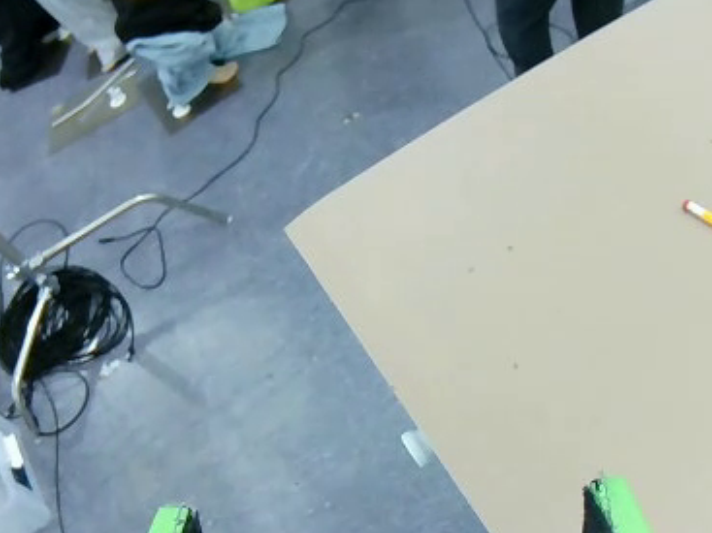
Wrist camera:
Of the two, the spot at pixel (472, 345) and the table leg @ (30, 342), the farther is the table leg @ (30, 342).
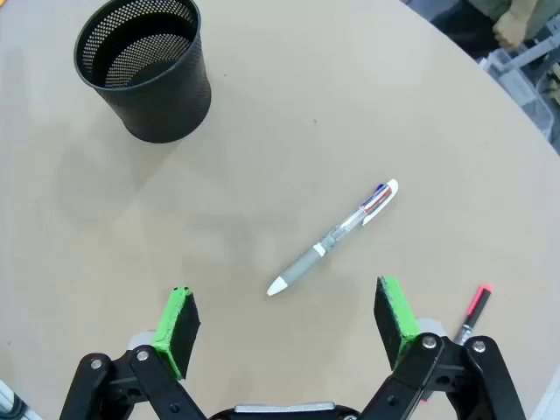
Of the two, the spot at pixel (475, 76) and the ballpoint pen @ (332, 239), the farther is the spot at pixel (475, 76).
